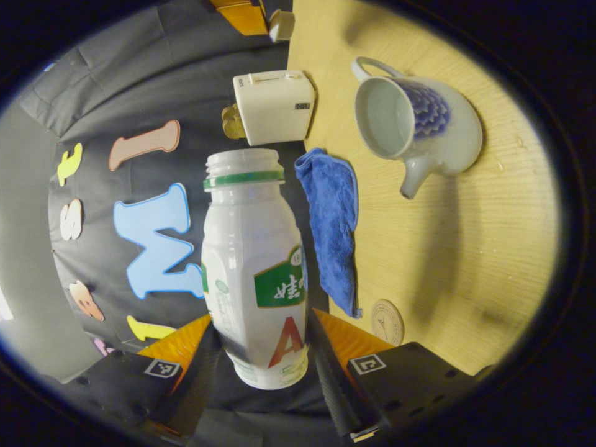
(1) Of point (231, 213) and point (231, 365), which has the smaller depth?
A: point (231, 365)
B: point (231, 213)
Solution: B
(2) please estimate depth for point (112, 220)
A: 49 cm
B: 278 cm
C: 87 cm
D: 155 cm
Solution: A
(3) How far apart, point to point, are point (328, 230) and point (112, 220)?
A: 150 cm
B: 73 cm
C: 643 cm
D: 311 cm
Solution: B
(4) What's the distance to point (407, 221) from the camera position?
A: 39 cm
B: 12 cm
C: 69 cm
D: 22 cm
Solution: D
(5) I want the one farther from the camera, point (248, 128) or point (329, 123).
A: point (329, 123)
B: point (248, 128)
Solution: B
